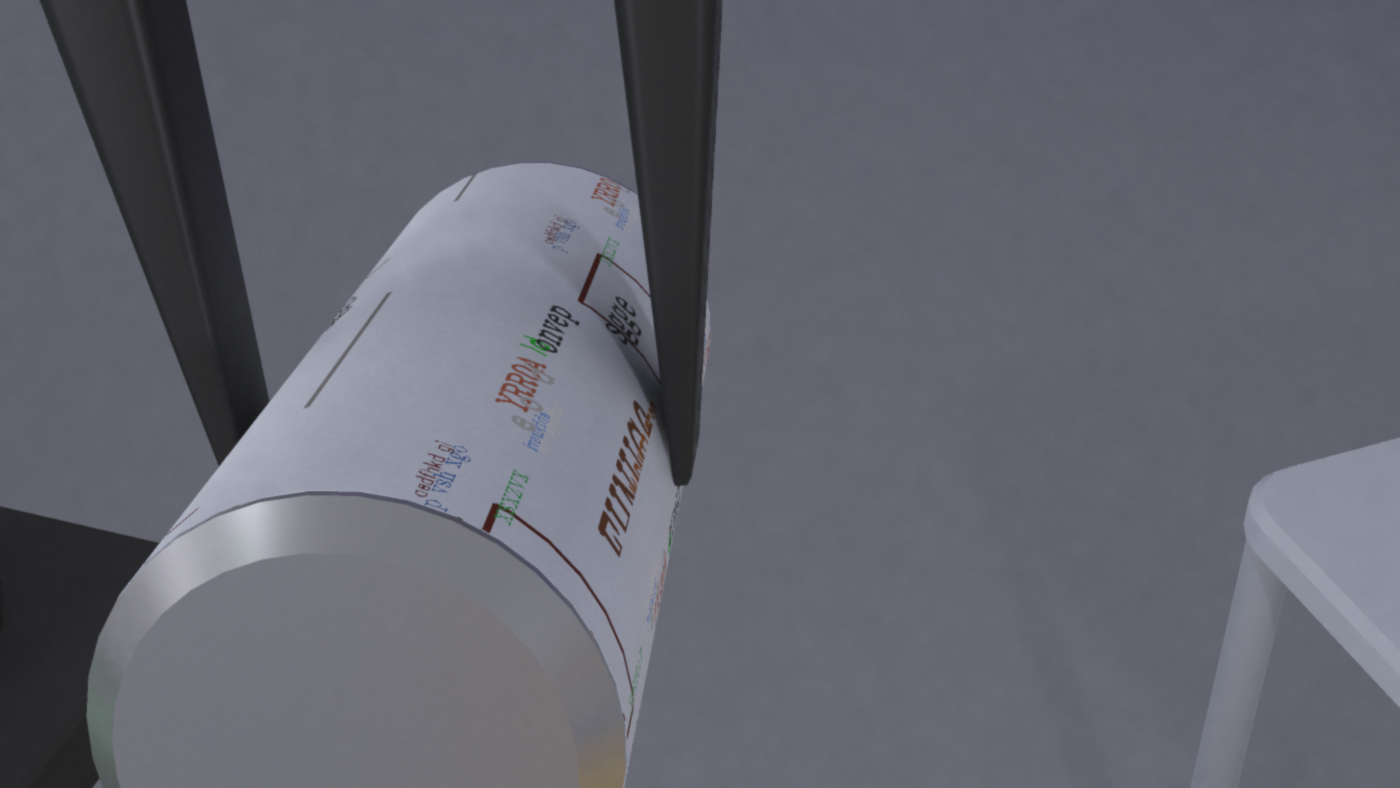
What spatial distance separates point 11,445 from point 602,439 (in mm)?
1783

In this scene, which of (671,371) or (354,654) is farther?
(671,371)

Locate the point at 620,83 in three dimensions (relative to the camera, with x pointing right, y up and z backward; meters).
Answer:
(-0.104, 0.406, -2.477)

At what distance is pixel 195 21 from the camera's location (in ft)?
8.621

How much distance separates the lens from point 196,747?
0.180 metres

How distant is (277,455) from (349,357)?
0.028 metres

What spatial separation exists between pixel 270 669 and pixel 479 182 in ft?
0.400

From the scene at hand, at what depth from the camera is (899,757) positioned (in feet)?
5.029

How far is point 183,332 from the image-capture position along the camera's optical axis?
0.230m

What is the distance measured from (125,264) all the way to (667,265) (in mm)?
2015

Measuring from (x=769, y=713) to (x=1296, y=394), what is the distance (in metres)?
0.706

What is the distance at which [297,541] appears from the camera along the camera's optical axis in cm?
17.3

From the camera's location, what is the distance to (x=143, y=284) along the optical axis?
2095 millimetres

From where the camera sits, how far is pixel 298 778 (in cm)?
18.1

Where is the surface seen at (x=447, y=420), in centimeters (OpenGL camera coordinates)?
(-2.6, -0.3, -19.3)

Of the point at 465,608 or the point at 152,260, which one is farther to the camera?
the point at 152,260

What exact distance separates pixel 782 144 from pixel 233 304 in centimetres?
213.5

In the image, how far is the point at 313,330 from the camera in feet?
6.634

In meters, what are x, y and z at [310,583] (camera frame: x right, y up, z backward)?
(-0.036, -0.017, -0.173)

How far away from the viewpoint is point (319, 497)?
0.174 meters

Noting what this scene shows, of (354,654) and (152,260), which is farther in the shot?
(152,260)
